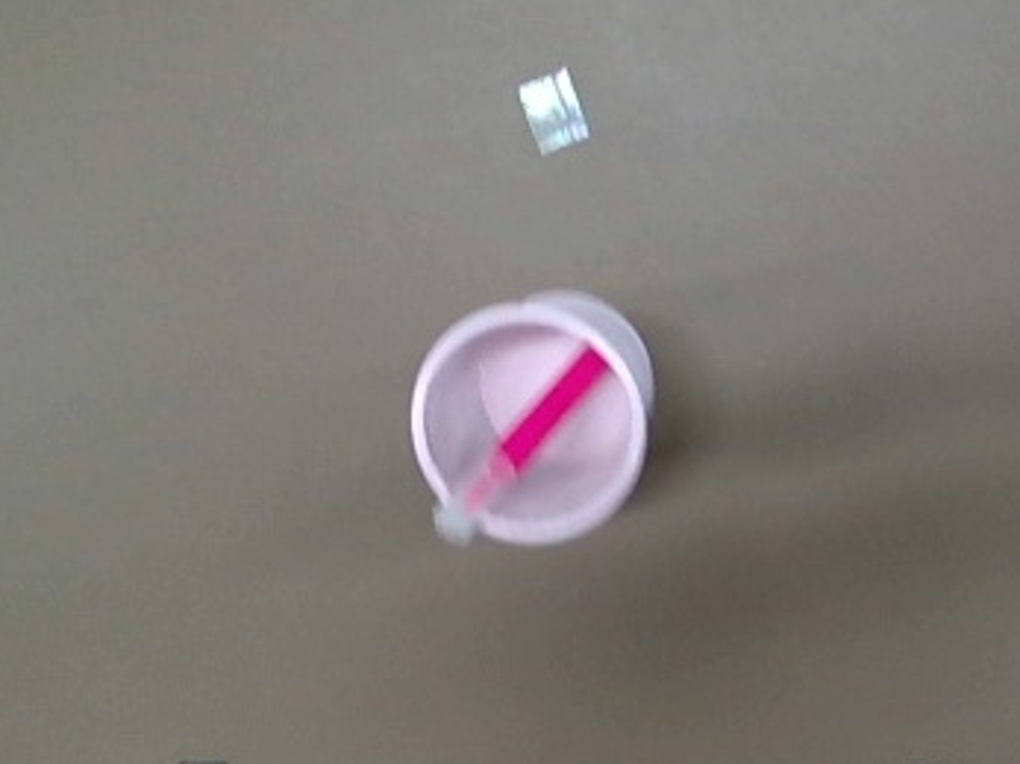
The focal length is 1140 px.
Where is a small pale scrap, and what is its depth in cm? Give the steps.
Pixel: (554, 110)
Edges: (541, 78), (566, 147)
Span in pixels = √((566 − 541)² + (147 − 78)²) = 73 px
Physical span ≈ 3.2 cm
Distance from the camera = focal length × physical span ÷ span in pixels = 1140 × 3.2 ÷ 73 = 50.0 cm
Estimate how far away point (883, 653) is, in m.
0.527
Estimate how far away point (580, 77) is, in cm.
49.1
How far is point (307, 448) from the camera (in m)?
0.529
